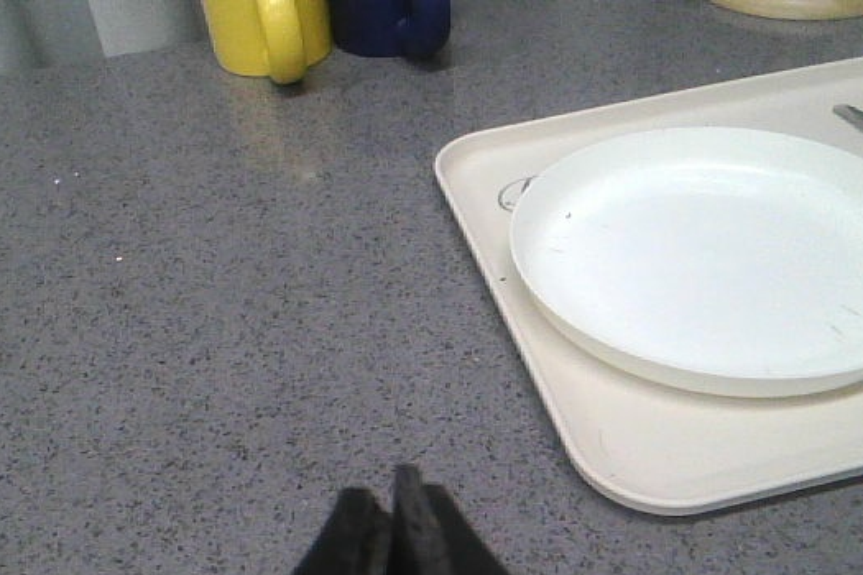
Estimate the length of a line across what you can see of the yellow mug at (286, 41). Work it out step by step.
True span ≈ 8.4 cm
Endpoints: (212, 41), (331, 41)
Span in pixels = 331 − 212 = 119 px
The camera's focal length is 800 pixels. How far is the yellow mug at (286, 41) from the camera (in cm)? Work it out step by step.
Distance from the camera = focal length × true span ÷ span in pixels = 800 × 8.4 ÷ 119 = 56.5 cm
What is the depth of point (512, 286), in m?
0.374
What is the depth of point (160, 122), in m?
0.537
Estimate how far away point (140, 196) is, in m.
0.470
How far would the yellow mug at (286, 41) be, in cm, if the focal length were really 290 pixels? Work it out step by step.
Distance from the camera = focal length × true span ÷ span in pixels = 290 × 8.4 ÷ 119 = 20.5 cm
